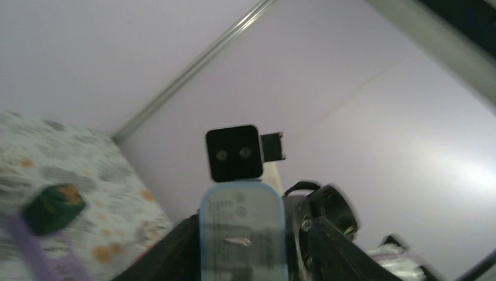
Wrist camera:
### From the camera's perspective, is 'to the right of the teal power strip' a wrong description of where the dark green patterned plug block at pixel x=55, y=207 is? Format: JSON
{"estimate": "yes"}

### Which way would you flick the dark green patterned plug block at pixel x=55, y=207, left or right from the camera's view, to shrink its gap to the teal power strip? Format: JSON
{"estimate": "right"}

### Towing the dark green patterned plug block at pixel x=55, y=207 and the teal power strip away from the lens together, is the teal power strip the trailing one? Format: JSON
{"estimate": "yes"}

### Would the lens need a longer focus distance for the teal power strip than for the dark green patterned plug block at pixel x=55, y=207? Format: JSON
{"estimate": "no"}

